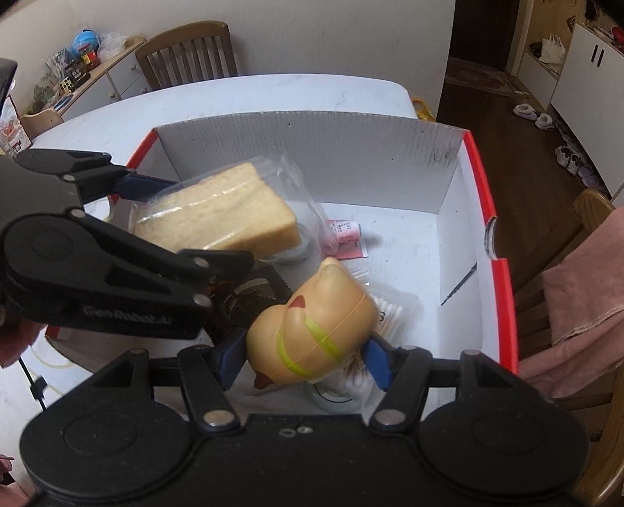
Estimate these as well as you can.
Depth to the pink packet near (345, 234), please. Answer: roughly 0.247 m
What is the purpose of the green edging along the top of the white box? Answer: The edging on the white box is red rather than green, and its purpose is not evident from the photo.
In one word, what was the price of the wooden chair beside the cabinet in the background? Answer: Unknown
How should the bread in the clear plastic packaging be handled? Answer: It should be held gently, with light pressure, so that the bread is not crushed.
